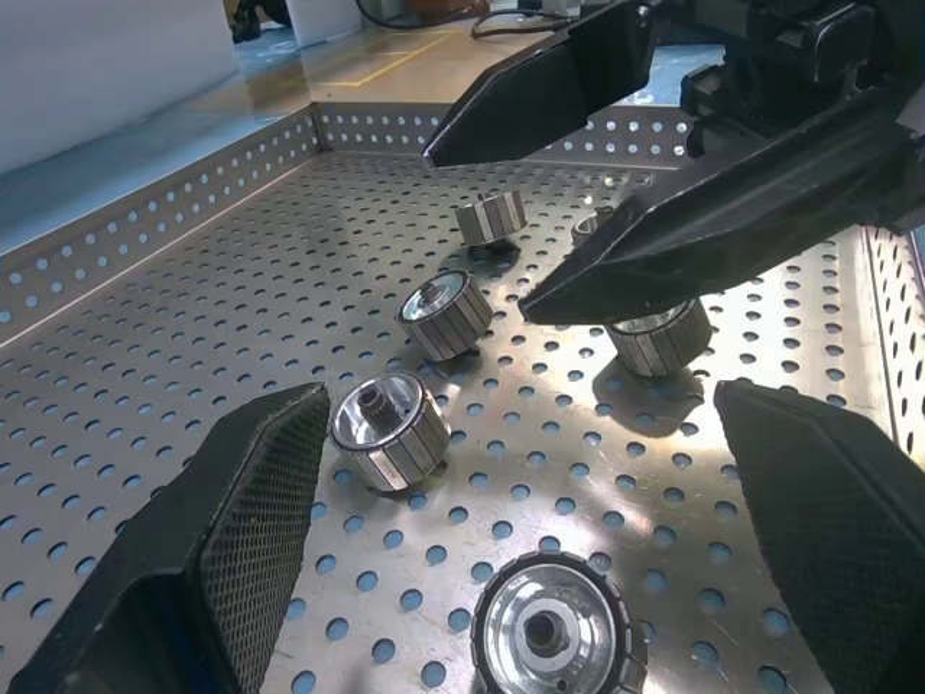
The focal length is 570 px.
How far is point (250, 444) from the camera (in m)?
0.074
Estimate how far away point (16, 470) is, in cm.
22.0
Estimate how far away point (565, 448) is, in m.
0.196
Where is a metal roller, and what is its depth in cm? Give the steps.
Location: (444, 317)
Edge pixels: (417, 343), (477, 286)
Apparent size = sqrt((477 - 417)**2 + (343 - 286)**2) = 83 px
True size ~ 3.3 cm
Distance from the camera = focal length * true size / apparent size = 570 * 3.3 / 83 = 22.7 cm
